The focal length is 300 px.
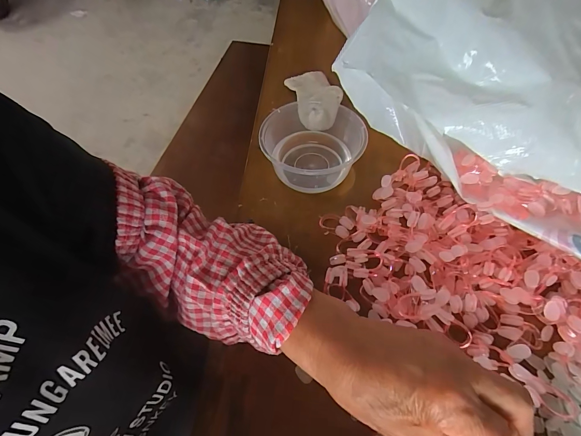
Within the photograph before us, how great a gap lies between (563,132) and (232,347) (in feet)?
1.127

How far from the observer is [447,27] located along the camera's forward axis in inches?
10.64

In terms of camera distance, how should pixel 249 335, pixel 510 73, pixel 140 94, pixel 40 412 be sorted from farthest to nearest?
1. pixel 140 94
2. pixel 510 73
3. pixel 249 335
4. pixel 40 412

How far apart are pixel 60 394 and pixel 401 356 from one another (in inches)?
7.54

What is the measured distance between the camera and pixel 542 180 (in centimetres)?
29.7

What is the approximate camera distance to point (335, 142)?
374mm

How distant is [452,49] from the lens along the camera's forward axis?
271 millimetres

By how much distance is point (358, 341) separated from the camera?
19.1cm

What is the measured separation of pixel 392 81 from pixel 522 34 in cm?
11.0

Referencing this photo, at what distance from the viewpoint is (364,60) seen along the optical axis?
0.267 metres

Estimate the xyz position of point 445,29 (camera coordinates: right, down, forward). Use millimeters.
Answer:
(139, -169, 271)

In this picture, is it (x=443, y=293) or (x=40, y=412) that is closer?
(x=40, y=412)

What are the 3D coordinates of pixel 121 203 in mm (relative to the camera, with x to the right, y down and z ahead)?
(-125, -11, 224)

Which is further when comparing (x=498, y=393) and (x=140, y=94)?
(x=140, y=94)

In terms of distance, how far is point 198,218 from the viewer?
283mm

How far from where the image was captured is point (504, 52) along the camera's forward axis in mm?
257

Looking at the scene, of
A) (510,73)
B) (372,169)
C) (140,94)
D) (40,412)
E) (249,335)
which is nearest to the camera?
(40,412)

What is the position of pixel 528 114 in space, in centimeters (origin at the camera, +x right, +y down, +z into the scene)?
(20.5, -8.9, 25.9)

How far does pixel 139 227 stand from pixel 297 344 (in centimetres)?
15.0

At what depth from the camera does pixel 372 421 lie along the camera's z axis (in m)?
0.180

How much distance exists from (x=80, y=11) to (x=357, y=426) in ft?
8.875

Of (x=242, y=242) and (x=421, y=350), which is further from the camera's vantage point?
(x=242, y=242)

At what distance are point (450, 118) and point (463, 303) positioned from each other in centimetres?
17.0
